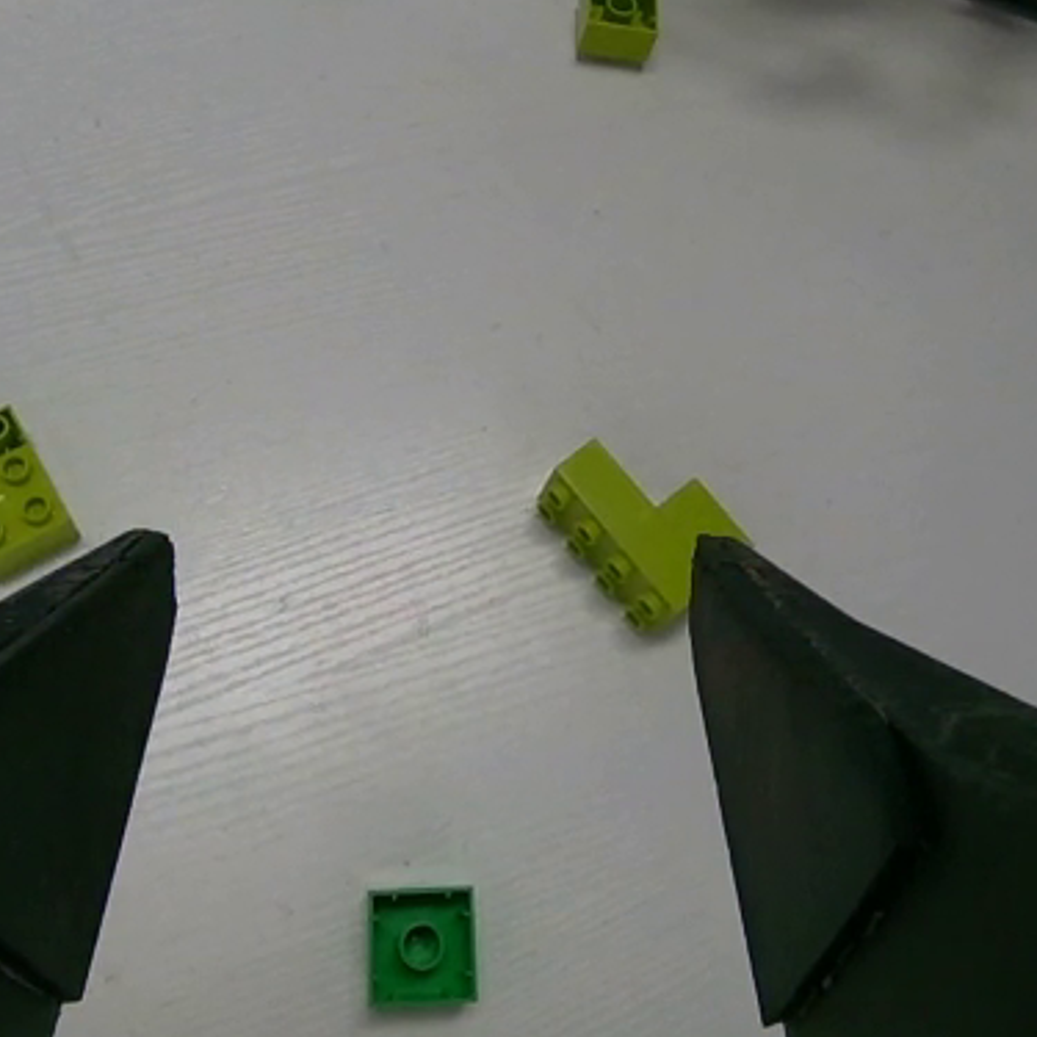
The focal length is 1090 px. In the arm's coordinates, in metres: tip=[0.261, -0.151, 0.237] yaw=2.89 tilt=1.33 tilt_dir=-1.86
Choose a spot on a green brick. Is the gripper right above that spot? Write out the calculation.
Green brick: pixel (421, 925)
Where the gripper would land: (339, 780)
Offset right in the image ~ 0.026 m
Offset up in the image ~ -0.043 m
Image right, in the arm's axes = (cos(yaw), sin(yaw)) = (cos(2.89), sin(2.89)) = (-0.969, 0.249)
Image up, in the arm's axes = (-sin(yaw), cos(yaw)) = (-0.249, -0.969)
Move = offset right * image right + offset up * image up = 0.026 * (-0.969, 0.249) + (-0.043) * (-0.249, -0.969) = (-0.014, 0.048) m
Goal = tip + move = (0.261, -0.151) + (-0.014, 0.048) = (0.247, -0.103) m
Distance to move = sqrt((-0.014)**2 + 0.048**2) = 0.050 m
Lined up (within 0.02 m)? 0.050 >= 0.02, so no
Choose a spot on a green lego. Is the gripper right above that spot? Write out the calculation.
Green lego: pixel (4, 501)
Where the gripper would land: (339, 780)
Offset right in the image ~ -0.115 m
Offset up in the image ~ 0.082 m
Image right, in the arm's axes = (cos(yaw), sin(yaw)) = (cos(2.89), sin(2.89)) = (-0.969, 0.249)
Image up, in the arm's axes = (-sin(yaw), cos(yaw)) = (-0.249, -0.969)
Move = offset right * image right + offset up * image up = -0.115 * (-0.969, 0.249) + 0.082 * (-0.249, -0.969) = (0.091, -0.108) m
Goal = tip + move = (0.261, -0.151) + (0.091, -0.108) = (0.352, -0.259) m
Distance to move = sqrt(0.091**2 + (-0.108)**2) = 0.141 m
Lined up (within 0.02 m)? 0.141 >= 0.02, so no
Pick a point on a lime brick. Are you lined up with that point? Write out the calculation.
Lime brick: pixel (618, 4)
Where the gripper would land: (339, 780)
Offset right in the image ~ 0.101 m
Offset up in the image ~ 0.325 m
Image right, in the arm's axes = (cos(yaw), sin(yaw)) = (cos(2.89), sin(2.89)) = (-0.969, 0.249)
Image up, in the arm's axes = (-sin(yaw), cos(yaw)) = (-0.249, -0.969)
Move = offset right * image right + offset up * image up = 0.101 * (-0.969, 0.249) + 0.325 * (-0.249, -0.969) = (-0.179, -0.290) m
Goal = tip + move = (0.261, -0.151) + (-0.179, -0.290) = (0.082, -0.441) m
Distance to move = sqrt((-0.179)**2 + (-0.290)**2) = 0.341 m
Lined up (within 0.02 m)? 0.341 >= 0.02, so no
